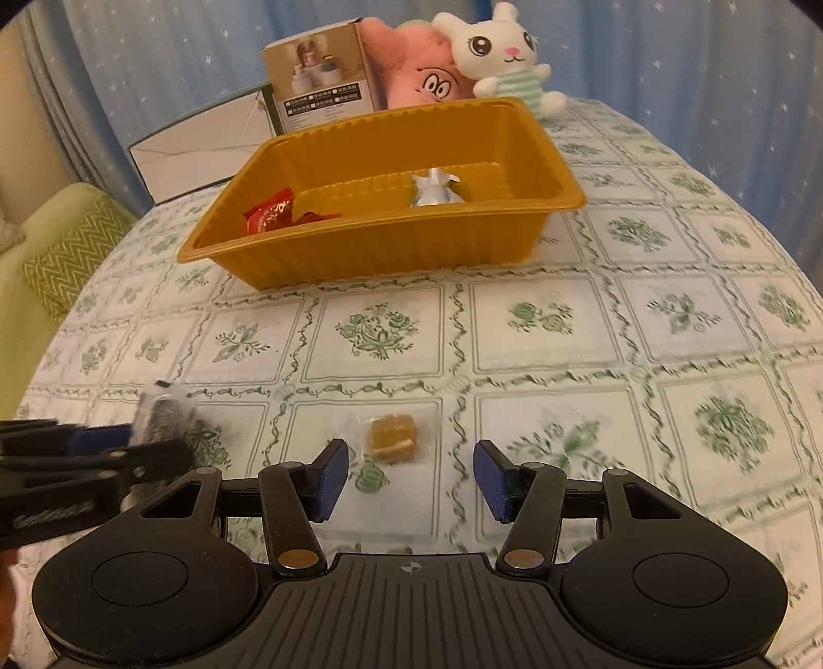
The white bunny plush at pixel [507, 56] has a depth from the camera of 0.351 meters.
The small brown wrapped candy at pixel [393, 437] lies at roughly 0.175 meters from the camera.
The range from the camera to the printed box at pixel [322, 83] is 0.407 meters.
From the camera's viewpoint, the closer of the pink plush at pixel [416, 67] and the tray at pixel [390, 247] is the tray.
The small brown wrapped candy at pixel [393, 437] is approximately 0.024 meters in width.
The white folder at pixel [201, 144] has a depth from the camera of 0.447 meters.
